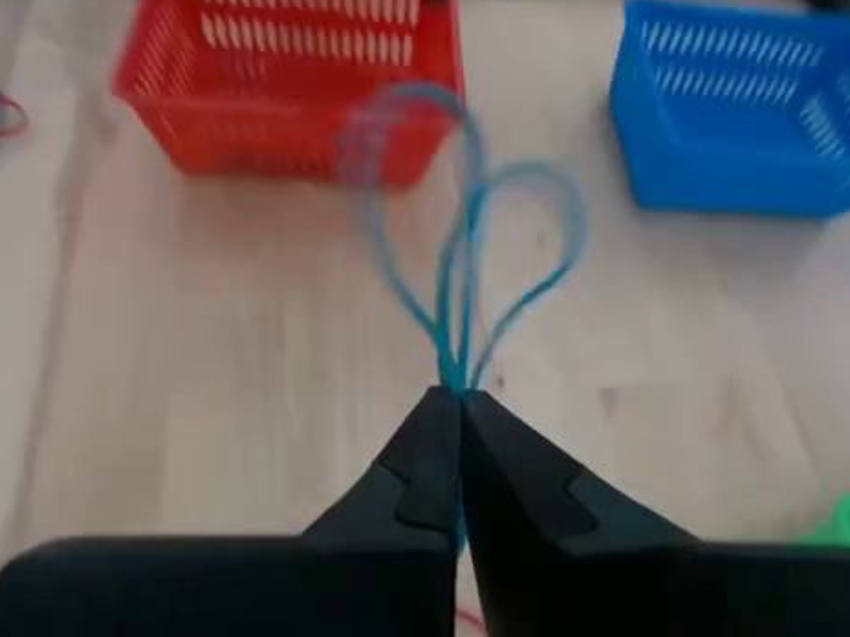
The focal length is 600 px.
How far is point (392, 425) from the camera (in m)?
0.25
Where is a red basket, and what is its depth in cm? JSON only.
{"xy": [299, 70], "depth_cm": 33.9}
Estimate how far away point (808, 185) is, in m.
0.30
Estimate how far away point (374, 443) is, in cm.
24.5
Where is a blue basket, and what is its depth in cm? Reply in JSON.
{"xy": [772, 97], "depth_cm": 37.6}
